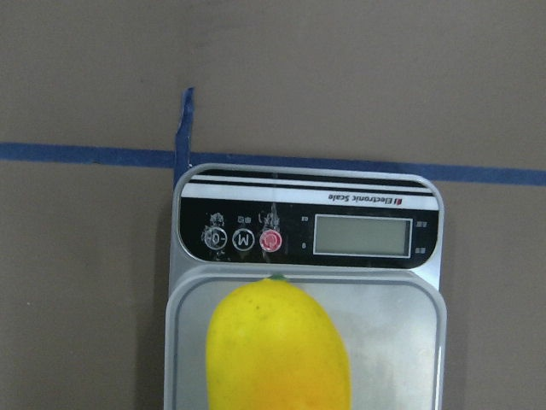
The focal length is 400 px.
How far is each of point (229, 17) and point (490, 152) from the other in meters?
0.175

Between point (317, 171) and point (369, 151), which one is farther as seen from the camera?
point (369, 151)

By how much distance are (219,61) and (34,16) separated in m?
0.103

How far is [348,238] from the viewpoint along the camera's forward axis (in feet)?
0.698

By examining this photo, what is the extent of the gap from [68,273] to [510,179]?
0.877 feet

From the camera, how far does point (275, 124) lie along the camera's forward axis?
0.230 meters

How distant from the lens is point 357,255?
213 mm

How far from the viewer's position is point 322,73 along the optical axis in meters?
0.231

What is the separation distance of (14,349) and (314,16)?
25.5 cm

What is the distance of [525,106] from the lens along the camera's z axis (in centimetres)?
24.2

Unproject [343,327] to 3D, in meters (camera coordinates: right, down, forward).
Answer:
(0.035, 0.061, 0.200)

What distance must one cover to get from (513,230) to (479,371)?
90 millimetres

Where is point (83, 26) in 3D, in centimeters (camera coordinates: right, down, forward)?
(-10.5, -10.0, 21.8)

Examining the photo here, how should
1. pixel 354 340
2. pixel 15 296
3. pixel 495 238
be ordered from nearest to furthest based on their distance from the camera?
1. pixel 354 340
2. pixel 15 296
3. pixel 495 238

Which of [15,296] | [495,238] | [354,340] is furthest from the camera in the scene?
[495,238]

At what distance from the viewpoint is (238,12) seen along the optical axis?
8.87 inches

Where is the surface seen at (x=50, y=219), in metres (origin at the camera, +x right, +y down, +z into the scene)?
(-0.124, 0.007, 0.221)

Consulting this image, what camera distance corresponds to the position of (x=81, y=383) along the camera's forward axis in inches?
8.89

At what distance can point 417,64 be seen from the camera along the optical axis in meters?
0.236

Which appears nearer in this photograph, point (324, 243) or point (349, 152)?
point (324, 243)

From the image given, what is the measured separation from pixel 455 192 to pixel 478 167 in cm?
2.1

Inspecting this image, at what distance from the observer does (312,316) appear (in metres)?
0.170

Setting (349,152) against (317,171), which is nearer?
(317,171)
